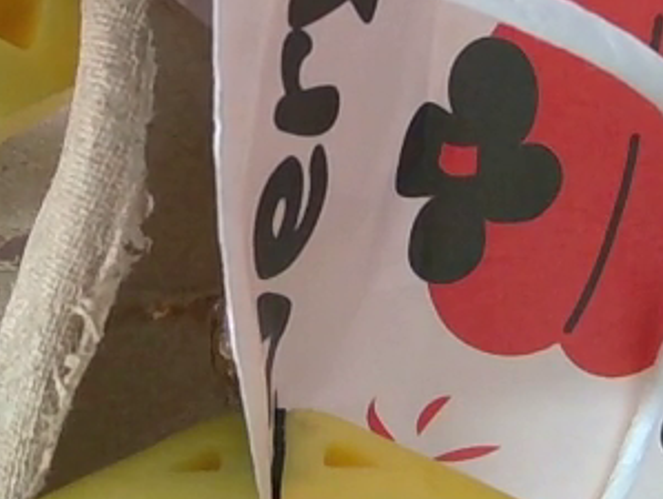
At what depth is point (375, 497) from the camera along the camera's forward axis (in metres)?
0.075

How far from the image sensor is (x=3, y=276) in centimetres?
12.6

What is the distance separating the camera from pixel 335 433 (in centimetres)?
8.7

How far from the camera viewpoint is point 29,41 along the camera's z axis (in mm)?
92
